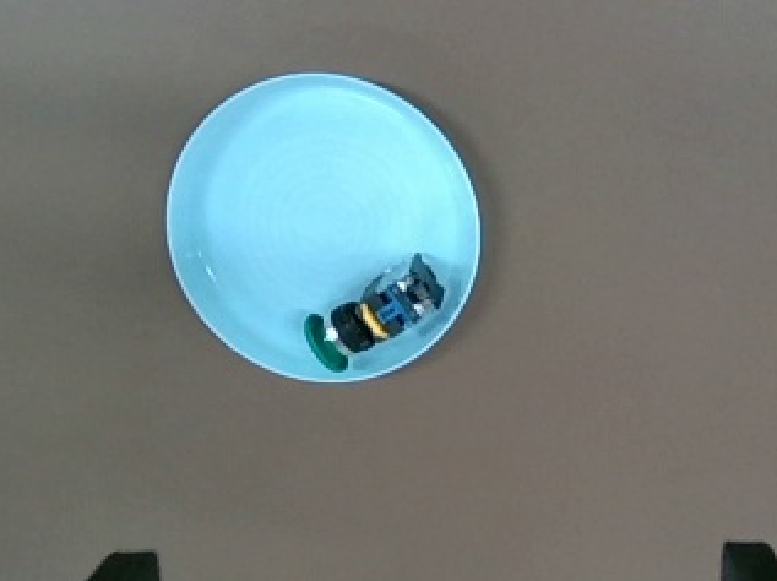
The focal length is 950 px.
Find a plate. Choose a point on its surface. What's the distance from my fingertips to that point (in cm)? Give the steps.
Where the fingertips would meet: at (448, 565), depth ≈ 16.4 cm
Plate: at (317, 177), depth ≈ 55.8 cm
Ahead = object depth − fingertip depth = 55.8 − 16.4 = 39.4 cm
Right of the fingertips ≈ -10.2 cm
Down from the fingertips ≈ -7.9 cm
Straight-line distance = √(ahead² + right² + down²) = √(39.4² + (-10.2)² + (-7.9)²) = 41.5 cm
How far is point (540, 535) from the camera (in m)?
0.598
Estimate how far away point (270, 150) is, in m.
0.557
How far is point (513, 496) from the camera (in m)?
0.594
